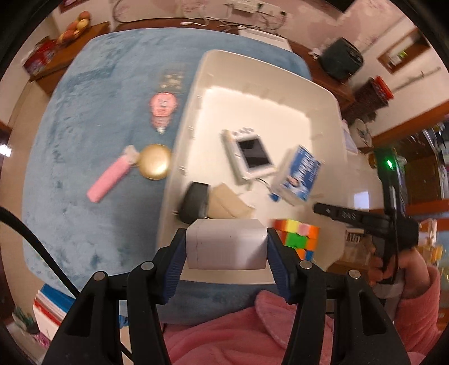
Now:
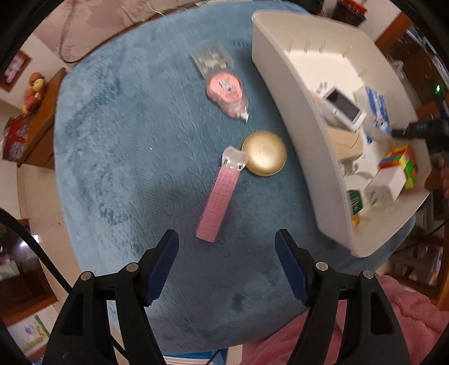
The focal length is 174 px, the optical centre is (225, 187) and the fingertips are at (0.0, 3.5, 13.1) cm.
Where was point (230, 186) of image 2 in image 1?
[118, 171]
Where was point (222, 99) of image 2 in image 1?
[153, 111]
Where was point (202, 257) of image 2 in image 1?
[86, 212]
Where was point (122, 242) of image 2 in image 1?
[54, 176]
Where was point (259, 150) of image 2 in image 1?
[151, 157]
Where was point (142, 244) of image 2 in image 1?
[62, 184]
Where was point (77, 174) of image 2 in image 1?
[56, 117]
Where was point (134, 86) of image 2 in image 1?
[118, 77]
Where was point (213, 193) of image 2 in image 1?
[107, 170]
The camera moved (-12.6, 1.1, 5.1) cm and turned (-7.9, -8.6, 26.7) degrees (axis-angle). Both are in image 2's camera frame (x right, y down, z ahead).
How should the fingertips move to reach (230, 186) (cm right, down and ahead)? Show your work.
Match in image 1: (118, 171)
Lens distortion: too large to triangulate
Depth ≈ 18.4 cm
Right of the camera = (x − centre x) × depth / focal length = (230 − 225) × 18.4 / 174 = 0.5 cm
Down from the camera = (y − centre y) × depth / focal length = (186 − 187) × 18.4 / 174 = -0.1 cm
Offset = (right, down, depth) − fingertips = (0.5, -0.1, 18.4) − (0.0, 3.5, 13.1) = (0.5, -3.6, 5.3) cm
Between the fingers? no
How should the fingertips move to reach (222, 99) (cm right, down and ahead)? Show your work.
Match in image 1: (153, 111)
Lens distortion: too large to triangulate
Depth ≈ 19.6 cm
Right of the camera ≈ -0.3 cm
Down from the camera ≈ -11.0 cm
Offset = (right, down, depth) − fingertips = (-0.3, -11.0, 19.6) − (0.0, 3.5, 13.1) = (-0.3, -14.5, 6.5) cm
Between the fingers? no
